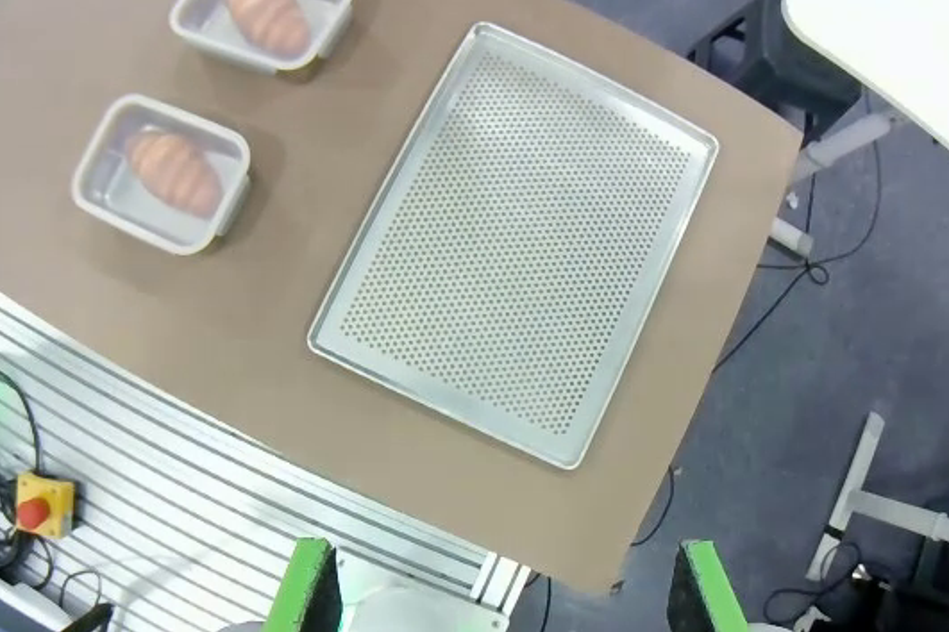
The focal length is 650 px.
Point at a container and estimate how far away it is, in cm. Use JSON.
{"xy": [108, 190], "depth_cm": 60.3}
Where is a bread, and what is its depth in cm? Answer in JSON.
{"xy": [267, 15], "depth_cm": 61.5}
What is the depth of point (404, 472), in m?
0.65
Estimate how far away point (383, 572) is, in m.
0.77
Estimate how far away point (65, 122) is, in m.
0.60
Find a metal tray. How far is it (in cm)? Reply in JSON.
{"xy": [501, 274], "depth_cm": 66.0}
